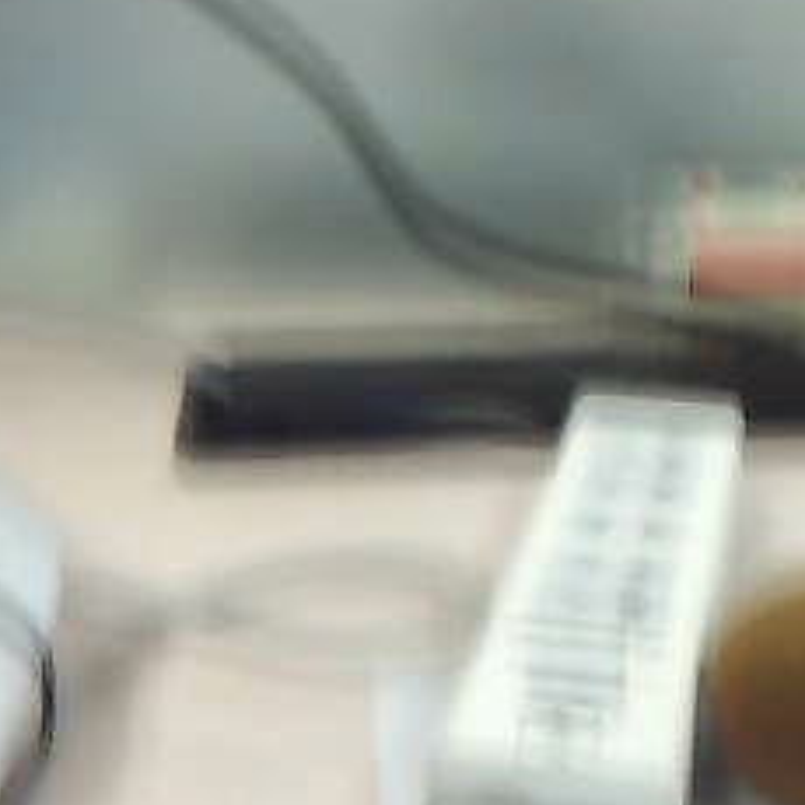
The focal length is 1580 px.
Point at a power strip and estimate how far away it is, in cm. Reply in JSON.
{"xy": [568, 740], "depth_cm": 34.7}
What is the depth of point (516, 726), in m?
0.35
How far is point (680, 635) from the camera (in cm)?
38.9
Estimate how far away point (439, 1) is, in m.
0.63
